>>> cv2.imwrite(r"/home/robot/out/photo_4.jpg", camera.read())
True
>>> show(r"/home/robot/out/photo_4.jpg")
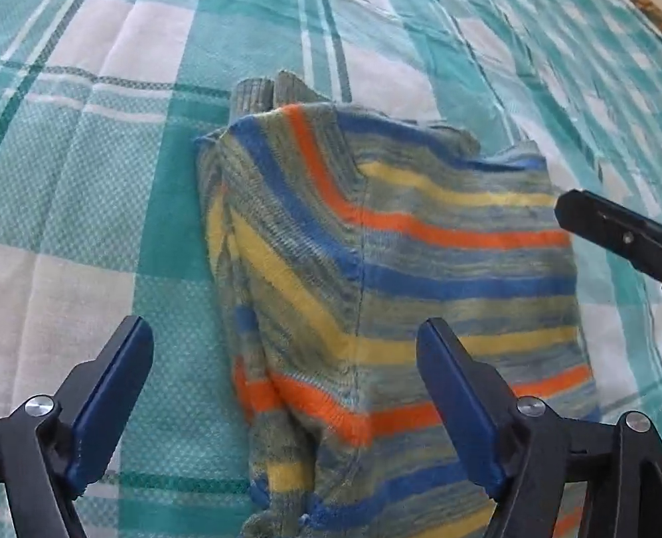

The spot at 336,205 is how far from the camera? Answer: 7 inches
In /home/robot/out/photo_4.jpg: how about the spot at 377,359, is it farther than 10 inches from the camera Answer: No
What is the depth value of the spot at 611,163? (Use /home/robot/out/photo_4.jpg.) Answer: 18 inches
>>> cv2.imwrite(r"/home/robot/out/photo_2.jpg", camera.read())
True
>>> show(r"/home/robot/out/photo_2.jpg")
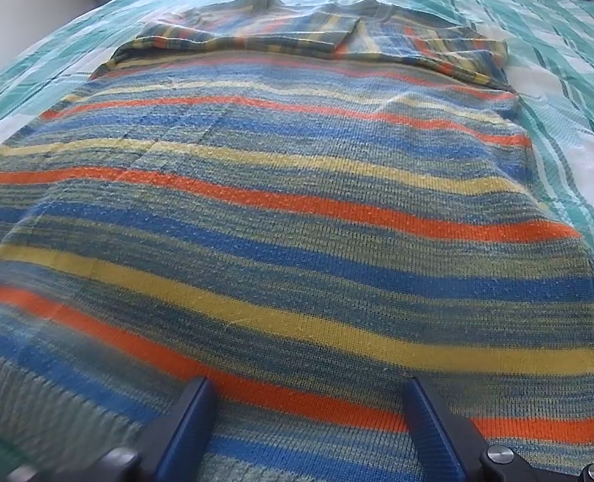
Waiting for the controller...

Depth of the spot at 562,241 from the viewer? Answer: 5 inches
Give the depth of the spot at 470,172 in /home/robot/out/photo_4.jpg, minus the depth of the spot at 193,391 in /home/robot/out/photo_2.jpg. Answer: 5 inches
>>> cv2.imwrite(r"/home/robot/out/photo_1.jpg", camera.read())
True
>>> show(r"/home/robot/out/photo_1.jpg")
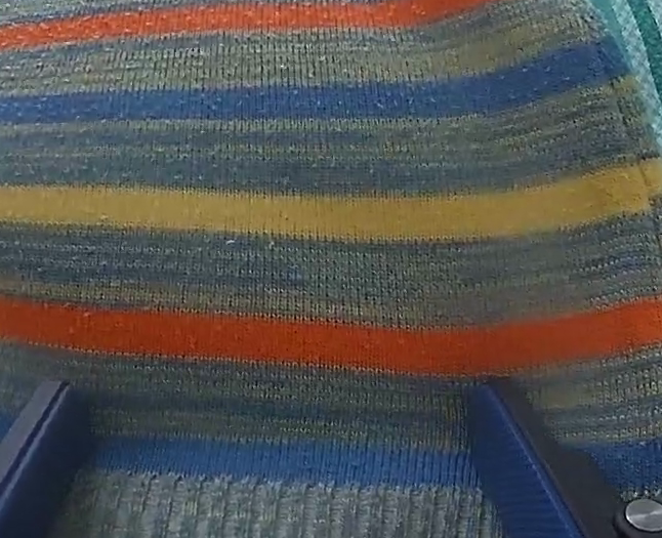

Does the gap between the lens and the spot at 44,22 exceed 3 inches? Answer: Yes
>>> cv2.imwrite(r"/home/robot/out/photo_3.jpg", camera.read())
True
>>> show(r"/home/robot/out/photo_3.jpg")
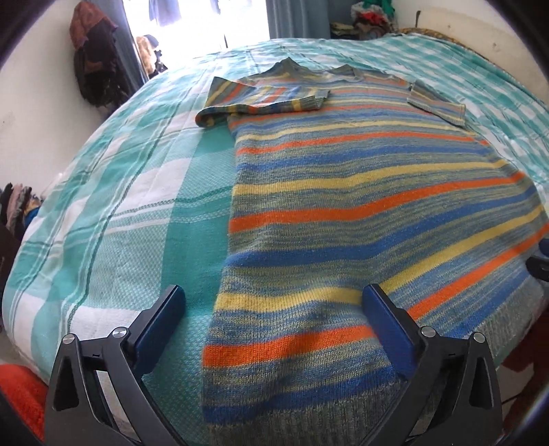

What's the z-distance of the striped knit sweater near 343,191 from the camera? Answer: 5 inches
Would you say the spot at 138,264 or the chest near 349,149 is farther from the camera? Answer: The chest near 349,149
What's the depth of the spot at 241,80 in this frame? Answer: 14 inches
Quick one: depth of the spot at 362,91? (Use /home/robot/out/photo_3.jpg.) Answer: 11 inches
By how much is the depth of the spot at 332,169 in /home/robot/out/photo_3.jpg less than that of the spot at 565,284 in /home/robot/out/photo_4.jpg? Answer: 2 inches
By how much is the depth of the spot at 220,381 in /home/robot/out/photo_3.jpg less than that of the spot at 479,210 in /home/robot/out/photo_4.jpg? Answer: 6 inches
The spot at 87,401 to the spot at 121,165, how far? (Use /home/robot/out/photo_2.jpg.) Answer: 5 inches
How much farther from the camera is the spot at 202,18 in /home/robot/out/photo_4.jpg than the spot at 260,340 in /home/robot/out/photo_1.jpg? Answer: 4 inches
